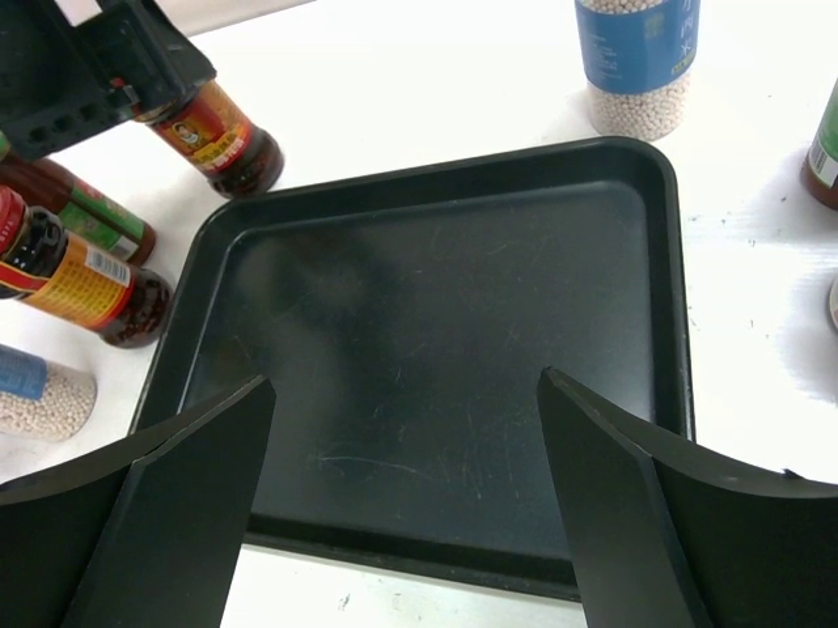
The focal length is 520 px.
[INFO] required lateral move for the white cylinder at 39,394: Left
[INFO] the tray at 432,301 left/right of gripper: Right
